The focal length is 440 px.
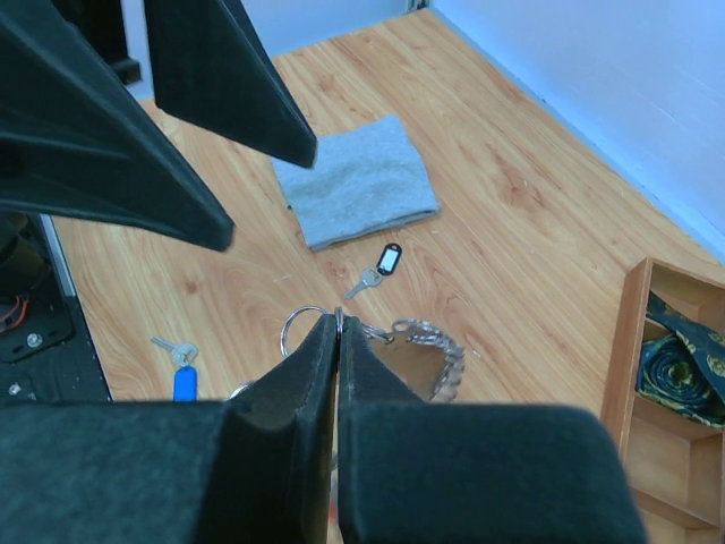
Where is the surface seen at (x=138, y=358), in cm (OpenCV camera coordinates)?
(-23.4, 9.5, 46.4)

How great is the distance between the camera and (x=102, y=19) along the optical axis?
0.530 ft

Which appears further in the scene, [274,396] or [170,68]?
[170,68]

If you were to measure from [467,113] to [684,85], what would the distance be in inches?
10.80

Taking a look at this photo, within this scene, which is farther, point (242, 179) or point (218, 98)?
point (242, 179)

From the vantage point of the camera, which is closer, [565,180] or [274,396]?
[274,396]

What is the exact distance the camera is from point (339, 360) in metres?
0.106

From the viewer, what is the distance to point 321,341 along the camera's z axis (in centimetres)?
11.7

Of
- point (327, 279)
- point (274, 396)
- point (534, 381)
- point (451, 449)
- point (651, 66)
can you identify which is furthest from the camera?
point (651, 66)

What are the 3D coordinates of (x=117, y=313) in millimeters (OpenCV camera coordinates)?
(-270, 50, 490)

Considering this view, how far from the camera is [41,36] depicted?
0.102 m

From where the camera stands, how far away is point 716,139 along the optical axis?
1.740 feet

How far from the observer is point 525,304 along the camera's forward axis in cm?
51.8

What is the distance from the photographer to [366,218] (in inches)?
21.36

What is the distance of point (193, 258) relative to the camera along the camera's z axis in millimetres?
529

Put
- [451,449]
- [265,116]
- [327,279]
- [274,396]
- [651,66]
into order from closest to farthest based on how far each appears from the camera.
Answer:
[451,449]
[274,396]
[265,116]
[327,279]
[651,66]

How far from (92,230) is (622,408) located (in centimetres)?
62.4

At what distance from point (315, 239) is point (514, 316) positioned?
25.0 cm

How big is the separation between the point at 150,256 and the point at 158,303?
0.066m

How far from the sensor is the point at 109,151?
0.394 ft

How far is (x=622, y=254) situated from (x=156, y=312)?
0.572 meters

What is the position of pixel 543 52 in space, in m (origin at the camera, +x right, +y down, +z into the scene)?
(0.288, -0.339, 0.684)
